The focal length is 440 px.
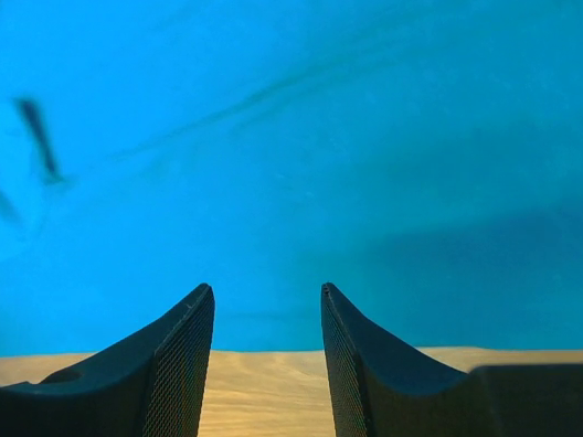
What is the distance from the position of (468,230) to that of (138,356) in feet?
0.462

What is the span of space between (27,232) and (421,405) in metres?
0.391

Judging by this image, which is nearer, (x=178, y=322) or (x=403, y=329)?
(x=178, y=322)

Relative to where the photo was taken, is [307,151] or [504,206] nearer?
[504,206]

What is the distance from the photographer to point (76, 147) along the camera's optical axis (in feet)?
0.989

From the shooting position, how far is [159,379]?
84 mm

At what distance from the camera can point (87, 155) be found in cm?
29.7

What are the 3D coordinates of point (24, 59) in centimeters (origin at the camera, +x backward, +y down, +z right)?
(-31.7, -11.8, -19.7)

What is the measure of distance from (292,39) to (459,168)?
97mm

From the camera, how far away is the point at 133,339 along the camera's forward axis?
96mm

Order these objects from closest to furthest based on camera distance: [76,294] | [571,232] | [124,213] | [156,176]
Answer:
1. [571,232]
2. [156,176]
3. [124,213]
4. [76,294]

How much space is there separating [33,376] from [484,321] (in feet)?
1.342

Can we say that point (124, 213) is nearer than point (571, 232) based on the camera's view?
No

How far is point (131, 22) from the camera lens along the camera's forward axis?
0.256m

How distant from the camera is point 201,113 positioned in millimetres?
239

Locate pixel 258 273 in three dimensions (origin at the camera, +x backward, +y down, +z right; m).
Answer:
(-0.237, 0.030, -0.018)

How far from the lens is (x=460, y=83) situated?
0.171 m

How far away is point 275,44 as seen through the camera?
8.27 inches

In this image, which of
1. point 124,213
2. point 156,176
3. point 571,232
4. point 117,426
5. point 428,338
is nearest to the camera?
point 117,426

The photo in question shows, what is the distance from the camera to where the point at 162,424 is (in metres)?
0.086

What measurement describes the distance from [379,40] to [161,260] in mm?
182

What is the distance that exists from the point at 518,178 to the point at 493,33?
0.178 ft

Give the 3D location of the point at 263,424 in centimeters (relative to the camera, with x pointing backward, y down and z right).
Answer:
(-25.6, 12.4, -1.7)
